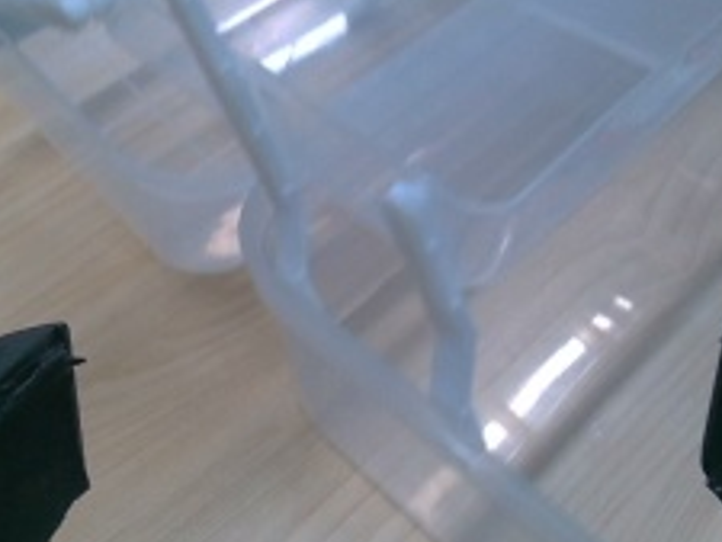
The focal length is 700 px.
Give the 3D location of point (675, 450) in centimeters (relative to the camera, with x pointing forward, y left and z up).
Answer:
(26.8, -11.9, -6.8)

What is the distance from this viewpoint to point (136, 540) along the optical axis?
0.25 metres

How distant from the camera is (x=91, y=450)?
269 mm

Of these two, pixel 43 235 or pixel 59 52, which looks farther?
pixel 59 52

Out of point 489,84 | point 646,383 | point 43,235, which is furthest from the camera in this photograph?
point 489,84

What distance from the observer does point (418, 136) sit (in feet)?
1.21

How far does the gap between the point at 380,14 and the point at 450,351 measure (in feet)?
0.76

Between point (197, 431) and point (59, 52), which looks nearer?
point (197, 431)

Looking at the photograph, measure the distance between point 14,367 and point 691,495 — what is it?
253 millimetres

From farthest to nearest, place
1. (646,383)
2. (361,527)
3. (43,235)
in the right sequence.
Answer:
1. (43,235)
2. (646,383)
3. (361,527)

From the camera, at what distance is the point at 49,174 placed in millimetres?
359

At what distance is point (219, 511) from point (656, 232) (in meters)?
0.23

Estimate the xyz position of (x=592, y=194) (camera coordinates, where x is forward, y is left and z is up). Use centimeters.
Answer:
(33.0, -10.5, 3.5)

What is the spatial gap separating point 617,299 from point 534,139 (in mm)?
102

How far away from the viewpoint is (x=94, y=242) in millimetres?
332

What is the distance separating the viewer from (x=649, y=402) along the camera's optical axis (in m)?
0.28

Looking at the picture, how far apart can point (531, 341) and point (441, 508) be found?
0.08 metres

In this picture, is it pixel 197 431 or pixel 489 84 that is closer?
pixel 197 431

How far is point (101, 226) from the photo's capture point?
0.34 m

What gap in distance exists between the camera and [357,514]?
0.26m

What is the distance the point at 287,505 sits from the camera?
25.7 centimetres

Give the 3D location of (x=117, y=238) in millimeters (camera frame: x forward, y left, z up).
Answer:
(333, 119, 15)

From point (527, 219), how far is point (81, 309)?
0.21 meters
